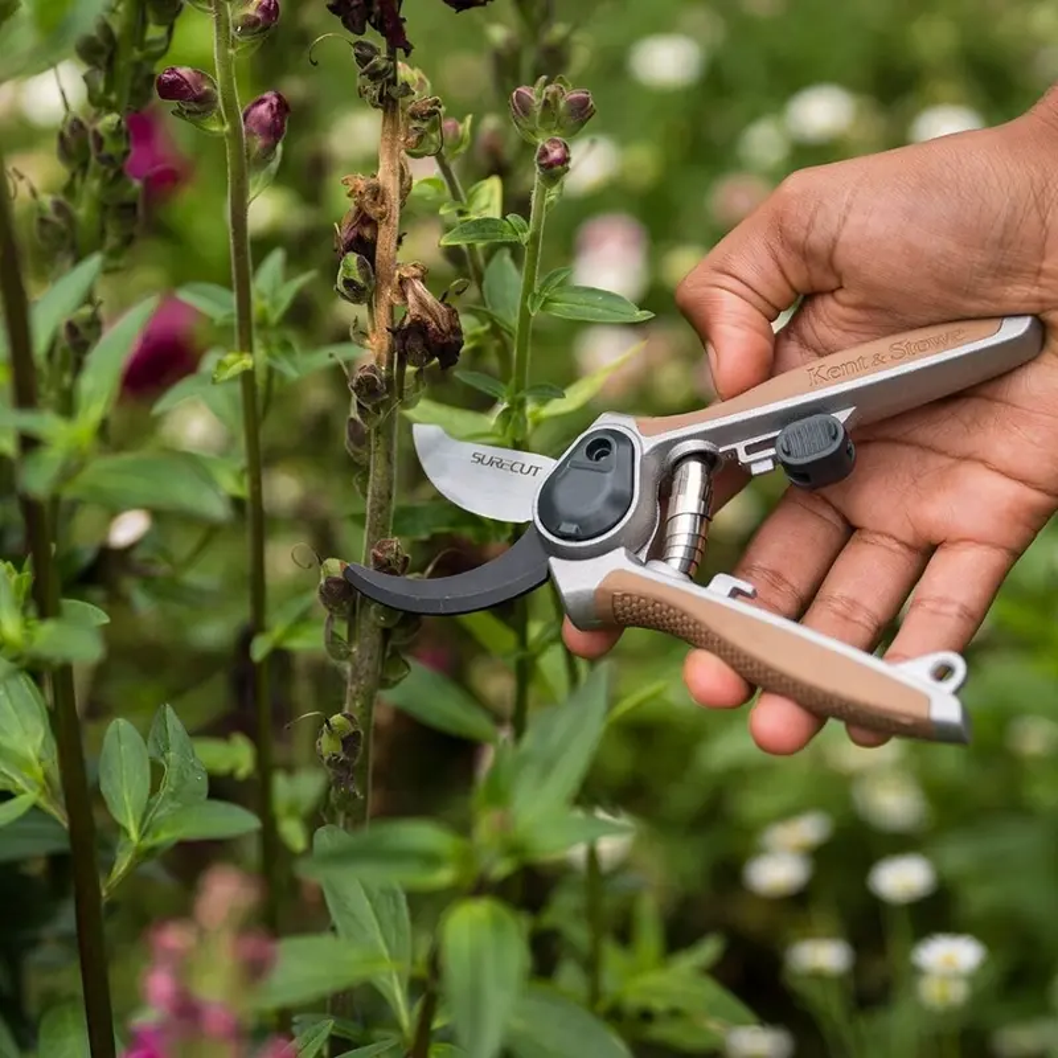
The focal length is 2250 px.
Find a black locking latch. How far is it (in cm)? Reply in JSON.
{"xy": [815, 452], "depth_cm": 61.6}
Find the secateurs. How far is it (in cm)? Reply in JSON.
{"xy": [663, 523], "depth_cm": 63.0}
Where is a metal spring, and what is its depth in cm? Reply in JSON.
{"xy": [688, 516], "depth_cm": 60.6}
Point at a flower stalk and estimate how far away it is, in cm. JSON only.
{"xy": [377, 447], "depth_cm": 56.9}
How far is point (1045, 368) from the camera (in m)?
0.684
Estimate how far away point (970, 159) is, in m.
0.695
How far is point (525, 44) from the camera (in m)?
0.710
